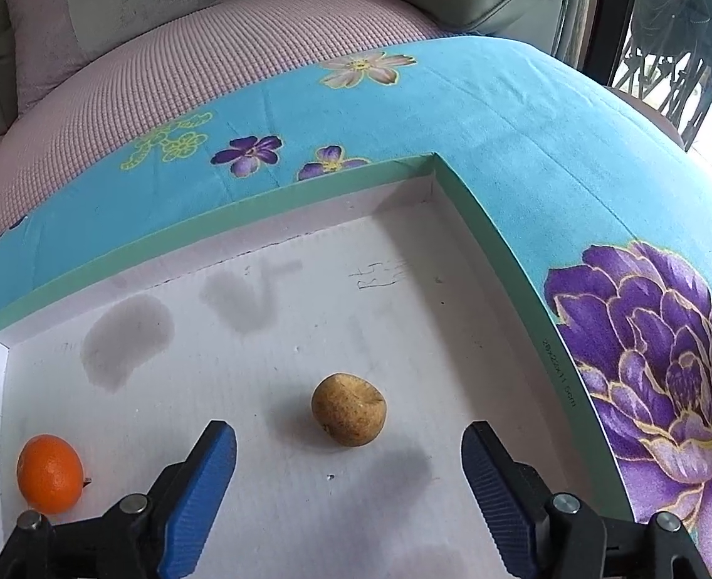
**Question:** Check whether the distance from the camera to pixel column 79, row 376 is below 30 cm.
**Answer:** Yep

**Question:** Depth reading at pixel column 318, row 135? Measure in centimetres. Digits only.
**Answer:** 23.8

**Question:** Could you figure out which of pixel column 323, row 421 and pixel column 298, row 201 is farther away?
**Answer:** pixel column 298, row 201

